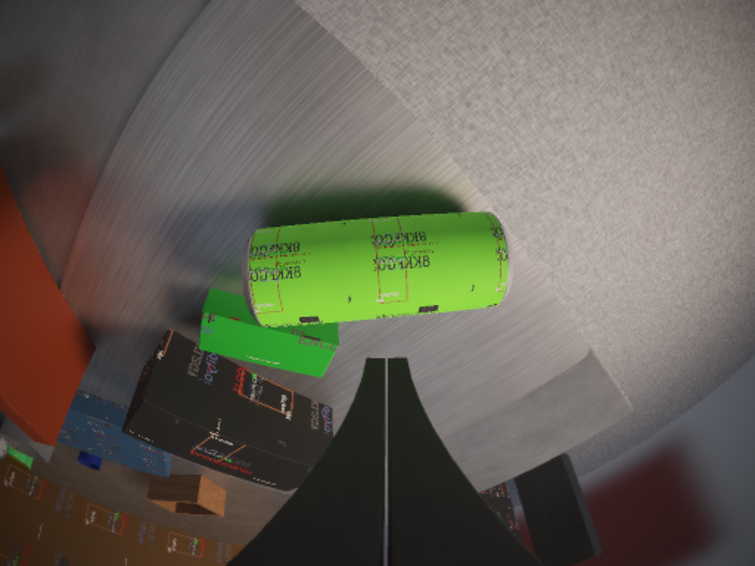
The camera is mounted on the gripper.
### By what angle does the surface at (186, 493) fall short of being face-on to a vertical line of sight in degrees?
90°

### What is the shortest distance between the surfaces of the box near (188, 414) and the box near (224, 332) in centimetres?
2.5 cm

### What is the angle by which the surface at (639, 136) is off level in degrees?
0°

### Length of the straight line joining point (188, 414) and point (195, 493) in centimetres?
31.8 cm

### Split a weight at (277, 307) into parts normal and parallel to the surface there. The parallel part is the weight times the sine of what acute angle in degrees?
4°

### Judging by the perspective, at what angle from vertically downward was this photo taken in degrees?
40°

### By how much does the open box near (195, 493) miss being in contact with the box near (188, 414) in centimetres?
21.8 cm

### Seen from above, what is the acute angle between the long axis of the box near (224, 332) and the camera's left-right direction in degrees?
24°

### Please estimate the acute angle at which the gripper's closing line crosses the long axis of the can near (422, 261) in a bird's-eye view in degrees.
1°

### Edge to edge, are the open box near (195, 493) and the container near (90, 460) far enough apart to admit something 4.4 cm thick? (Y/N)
Y

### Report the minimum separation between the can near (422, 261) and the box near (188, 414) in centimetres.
9.0 cm

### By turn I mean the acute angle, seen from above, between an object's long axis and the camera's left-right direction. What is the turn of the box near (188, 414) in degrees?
45°

